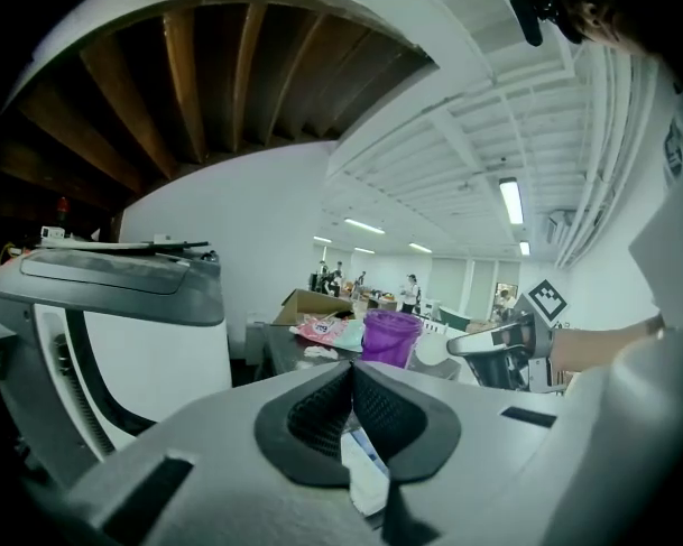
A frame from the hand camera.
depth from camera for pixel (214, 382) In this image, the depth of pixel (214, 382) is roughly 29 centimetres.
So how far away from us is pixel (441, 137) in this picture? Pixel (441, 137) lies at roughly 129 centimetres from the camera.
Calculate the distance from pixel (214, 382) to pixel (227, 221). From pixel (214, 382) to pixel (227, 221) it is 133 centimetres.
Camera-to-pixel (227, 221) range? In camera coordinates, pixel (227, 221) has a depth of 123 centimetres.
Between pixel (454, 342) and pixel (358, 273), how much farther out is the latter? The front-to-back separation from pixel (454, 342) back to pixel (358, 273) is 564 centimetres.
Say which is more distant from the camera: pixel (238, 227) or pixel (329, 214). Seen from the camera, of pixel (238, 227) and pixel (329, 214) the further one is pixel (329, 214).
